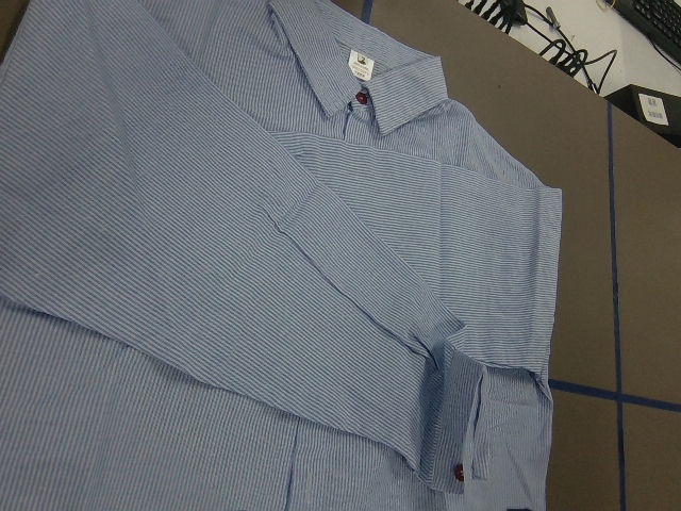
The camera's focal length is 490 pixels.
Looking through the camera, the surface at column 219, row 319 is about 342 millimetres away.
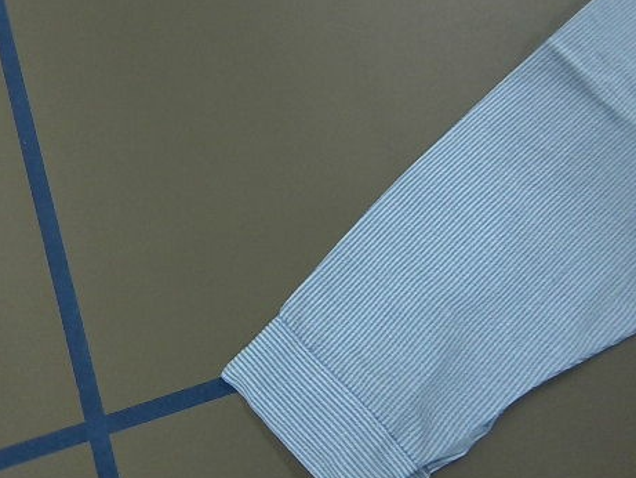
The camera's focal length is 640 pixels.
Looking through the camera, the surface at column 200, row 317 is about 351 millimetres away.
